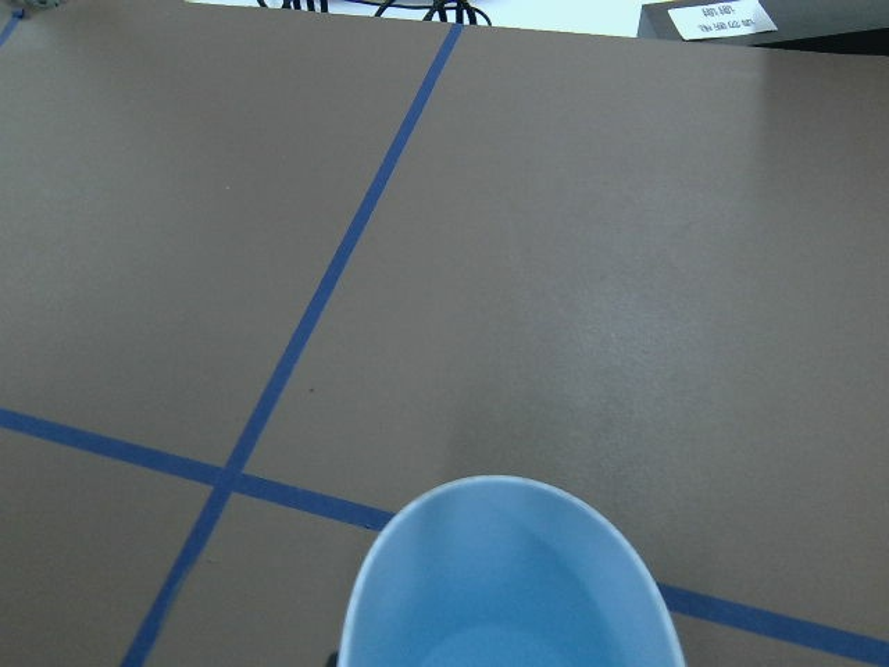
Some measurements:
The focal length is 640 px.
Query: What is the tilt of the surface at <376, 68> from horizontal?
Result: 0 deg
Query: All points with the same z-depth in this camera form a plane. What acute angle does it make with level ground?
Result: 34 deg
